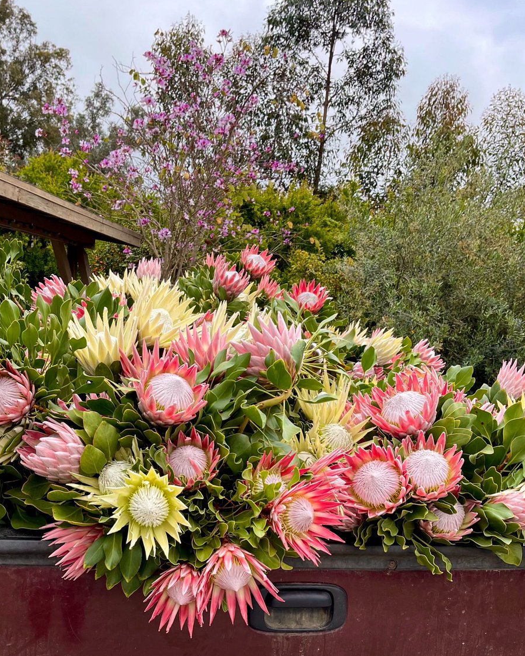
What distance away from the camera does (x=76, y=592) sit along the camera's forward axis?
0.94 m

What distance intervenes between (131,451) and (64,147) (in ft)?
25.7

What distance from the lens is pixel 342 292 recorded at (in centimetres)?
667

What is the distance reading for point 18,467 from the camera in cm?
104

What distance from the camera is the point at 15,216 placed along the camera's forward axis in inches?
168

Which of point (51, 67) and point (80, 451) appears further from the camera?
point (51, 67)

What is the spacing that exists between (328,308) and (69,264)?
15.3ft

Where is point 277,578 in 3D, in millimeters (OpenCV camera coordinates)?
(28, 465, 997)

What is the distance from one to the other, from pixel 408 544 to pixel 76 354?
2.43 feet

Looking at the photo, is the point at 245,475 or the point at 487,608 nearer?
the point at 245,475

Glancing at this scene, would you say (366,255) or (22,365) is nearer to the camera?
(22,365)

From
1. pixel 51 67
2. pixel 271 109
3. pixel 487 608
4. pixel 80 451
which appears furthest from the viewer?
pixel 51 67

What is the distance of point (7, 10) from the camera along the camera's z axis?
967 inches

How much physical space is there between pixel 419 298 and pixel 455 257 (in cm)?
53

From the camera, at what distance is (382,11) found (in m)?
13.8

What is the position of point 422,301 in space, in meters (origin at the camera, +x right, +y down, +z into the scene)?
(1.57, -0.26, 5.30)

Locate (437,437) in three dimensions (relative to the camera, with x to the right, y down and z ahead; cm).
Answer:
(35, 22, 108)

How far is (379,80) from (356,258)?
1020cm

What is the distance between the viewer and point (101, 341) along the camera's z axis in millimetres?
1041

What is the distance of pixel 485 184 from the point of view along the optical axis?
18.9 feet

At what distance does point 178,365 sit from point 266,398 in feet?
0.68

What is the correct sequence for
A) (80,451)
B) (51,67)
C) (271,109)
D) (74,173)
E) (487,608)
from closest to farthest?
(80,451) < (487,608) < (74,173) < (271,109) < (51,67)

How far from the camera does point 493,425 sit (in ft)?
3.85
